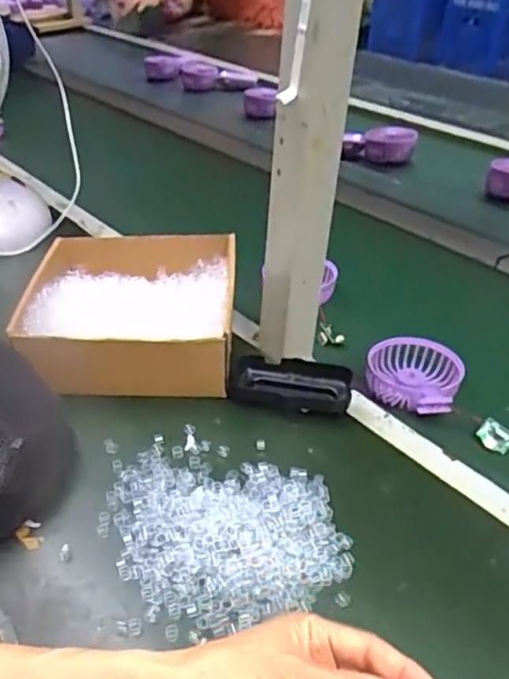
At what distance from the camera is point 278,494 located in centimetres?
47.6

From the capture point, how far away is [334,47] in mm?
505

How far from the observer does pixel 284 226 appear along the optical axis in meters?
0.588

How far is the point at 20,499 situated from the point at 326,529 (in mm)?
235

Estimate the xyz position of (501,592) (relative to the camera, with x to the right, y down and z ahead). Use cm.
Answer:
(16.7, 17.5, 42.4)

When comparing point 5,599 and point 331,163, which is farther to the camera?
point 331,163

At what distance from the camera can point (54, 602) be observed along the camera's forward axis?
0.399 metres

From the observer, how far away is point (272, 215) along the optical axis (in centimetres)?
58.7

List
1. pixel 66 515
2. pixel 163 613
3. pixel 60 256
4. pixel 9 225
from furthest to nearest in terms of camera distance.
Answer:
pixel 9 225 → pixel 60 256 → pixel 66 515 → pixel 163 613

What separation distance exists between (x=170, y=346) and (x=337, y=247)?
15.19 inches

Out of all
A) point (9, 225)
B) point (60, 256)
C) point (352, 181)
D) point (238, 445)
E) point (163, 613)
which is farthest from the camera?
point (352, 181)

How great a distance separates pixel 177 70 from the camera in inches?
63.43

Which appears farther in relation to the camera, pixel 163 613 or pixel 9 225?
pixel 9 225

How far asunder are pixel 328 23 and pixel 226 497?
1.150 feet

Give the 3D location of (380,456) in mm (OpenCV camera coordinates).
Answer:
(106, 104, 537)

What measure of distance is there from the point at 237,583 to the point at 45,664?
0.148 meters

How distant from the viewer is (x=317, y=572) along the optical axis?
421 mm

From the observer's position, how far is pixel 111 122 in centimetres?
135.9

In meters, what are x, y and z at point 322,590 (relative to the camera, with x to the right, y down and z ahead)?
(0.047, 0.175, 0.415)

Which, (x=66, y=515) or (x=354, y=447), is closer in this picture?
(x=66, y=515)

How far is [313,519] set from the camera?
1.509 ft

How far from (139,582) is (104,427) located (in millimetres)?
173

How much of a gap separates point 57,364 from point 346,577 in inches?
12.56
